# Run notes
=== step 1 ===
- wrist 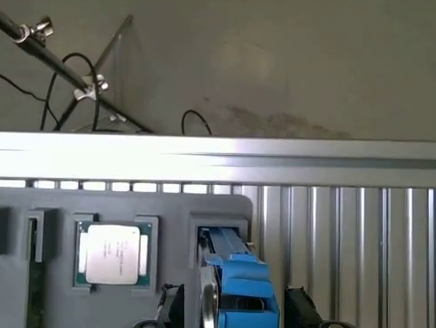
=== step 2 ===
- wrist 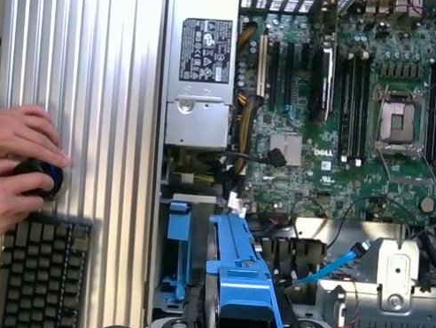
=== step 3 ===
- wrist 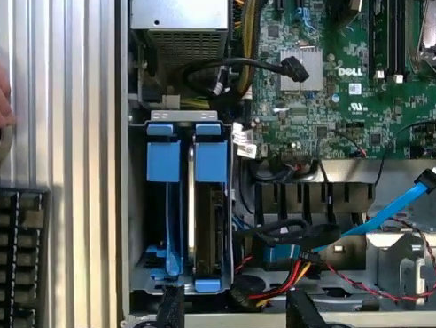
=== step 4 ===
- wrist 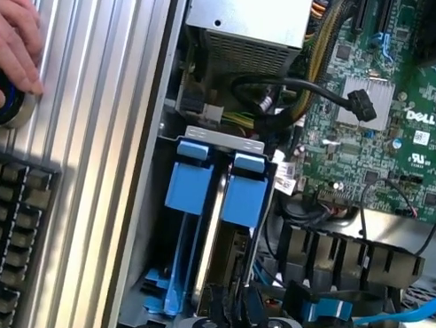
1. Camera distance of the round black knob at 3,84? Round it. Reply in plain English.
Estimated at 31 centimetres.
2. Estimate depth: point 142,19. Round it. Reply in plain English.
Looks like 35 centimetres.
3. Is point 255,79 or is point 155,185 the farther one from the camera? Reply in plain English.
Point 255,79 is further away.
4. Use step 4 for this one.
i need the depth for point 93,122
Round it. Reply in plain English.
Somewhere near 36 centimetres.
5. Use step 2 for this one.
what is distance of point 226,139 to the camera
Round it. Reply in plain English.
It's about 35 centimetres away.
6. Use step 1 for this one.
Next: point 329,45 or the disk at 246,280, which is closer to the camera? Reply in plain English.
The disk at 246,280 is the nearer one.
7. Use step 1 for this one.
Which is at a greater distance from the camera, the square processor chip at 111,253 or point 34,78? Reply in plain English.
Farther: point 34,78
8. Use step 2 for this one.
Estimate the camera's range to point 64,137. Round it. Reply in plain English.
The camera is 52 centimetres from point 64,137.
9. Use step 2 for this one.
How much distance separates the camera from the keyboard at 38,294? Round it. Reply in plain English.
The depth is 49 centimetres.
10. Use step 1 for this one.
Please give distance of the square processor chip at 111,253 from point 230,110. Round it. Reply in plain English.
Somewhere around 91 centimetres.
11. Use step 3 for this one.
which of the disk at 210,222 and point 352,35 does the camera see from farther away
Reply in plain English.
Point 352,35 is further.
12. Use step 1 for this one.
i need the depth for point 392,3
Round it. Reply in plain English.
I'd say 119 centimetres.
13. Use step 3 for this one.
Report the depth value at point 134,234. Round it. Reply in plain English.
The depth is 27 centimetres.
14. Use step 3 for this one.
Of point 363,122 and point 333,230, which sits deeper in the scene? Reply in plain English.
The farther one is point 363,122.
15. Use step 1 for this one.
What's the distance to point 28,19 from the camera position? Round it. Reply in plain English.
Maybe 109 centimetres.
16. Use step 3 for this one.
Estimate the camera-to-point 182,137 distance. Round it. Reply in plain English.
Roughly 24 centimetres from the viewpoint.
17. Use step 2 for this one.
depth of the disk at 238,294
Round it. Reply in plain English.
Roughly 10 centimetres.
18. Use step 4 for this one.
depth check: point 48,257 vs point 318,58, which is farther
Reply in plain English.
Point 48,257 is deeper.
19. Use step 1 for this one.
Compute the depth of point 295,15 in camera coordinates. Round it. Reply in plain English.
116 centimetres or so.
